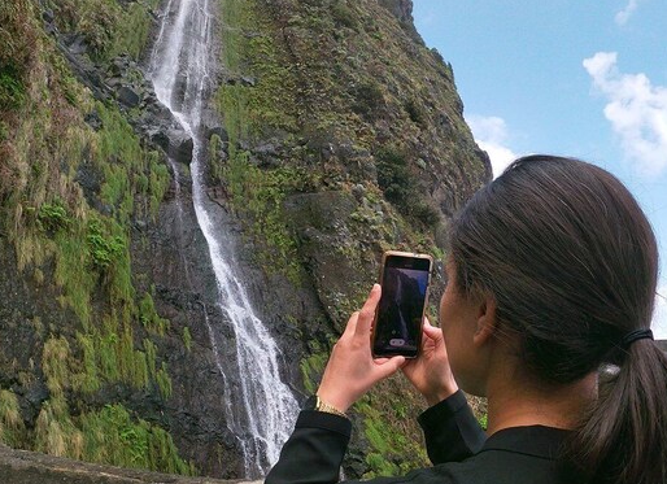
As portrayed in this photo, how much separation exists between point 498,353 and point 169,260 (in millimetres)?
8852

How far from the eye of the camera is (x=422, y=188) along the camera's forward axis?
620 inches

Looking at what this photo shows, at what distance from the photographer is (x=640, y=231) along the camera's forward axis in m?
1.26

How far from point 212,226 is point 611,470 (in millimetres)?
10390

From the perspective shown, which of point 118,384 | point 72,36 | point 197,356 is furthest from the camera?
point 72,36

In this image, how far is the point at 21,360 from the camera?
259 inches

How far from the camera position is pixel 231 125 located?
555 inches

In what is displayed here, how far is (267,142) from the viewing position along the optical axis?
551 inches

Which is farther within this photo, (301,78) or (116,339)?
(301,78)

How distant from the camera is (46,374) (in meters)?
6.66

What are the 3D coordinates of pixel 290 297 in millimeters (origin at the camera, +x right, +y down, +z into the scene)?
(-695, 899, 10951)

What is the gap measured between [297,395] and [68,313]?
3470 millimetres

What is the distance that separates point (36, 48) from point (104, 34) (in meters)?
5.35

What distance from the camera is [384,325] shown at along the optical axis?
1.55 meters

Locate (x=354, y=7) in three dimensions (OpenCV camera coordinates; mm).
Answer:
(652, -7050, 20248)

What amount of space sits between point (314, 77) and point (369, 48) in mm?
3207

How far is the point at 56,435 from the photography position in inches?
241

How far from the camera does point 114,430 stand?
695cm

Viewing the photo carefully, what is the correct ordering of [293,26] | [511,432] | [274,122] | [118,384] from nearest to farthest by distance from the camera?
[511,432], [118,384], [274,122], [293,26]

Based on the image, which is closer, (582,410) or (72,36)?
(582,410)

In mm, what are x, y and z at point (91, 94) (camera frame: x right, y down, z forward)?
(-3753, -2300, 10632)

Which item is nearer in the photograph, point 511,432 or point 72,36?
point 511,432

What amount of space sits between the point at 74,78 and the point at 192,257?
3245 millimetres
